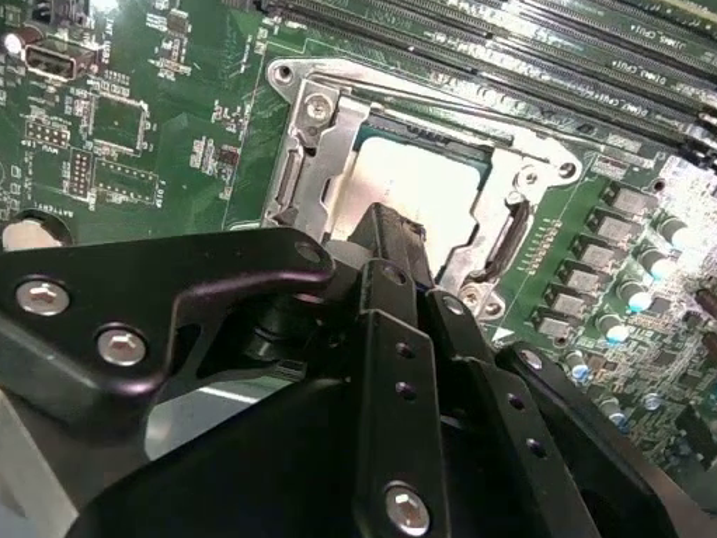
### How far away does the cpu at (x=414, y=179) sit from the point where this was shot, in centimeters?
17.4 cm

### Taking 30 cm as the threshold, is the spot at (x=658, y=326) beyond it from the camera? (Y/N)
N

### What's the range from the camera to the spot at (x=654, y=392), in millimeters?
230 mm

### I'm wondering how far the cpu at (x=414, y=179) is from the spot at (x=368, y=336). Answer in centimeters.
9.1 cm

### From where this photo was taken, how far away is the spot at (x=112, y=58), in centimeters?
16.2 cm

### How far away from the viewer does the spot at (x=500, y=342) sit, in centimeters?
21.5 cm

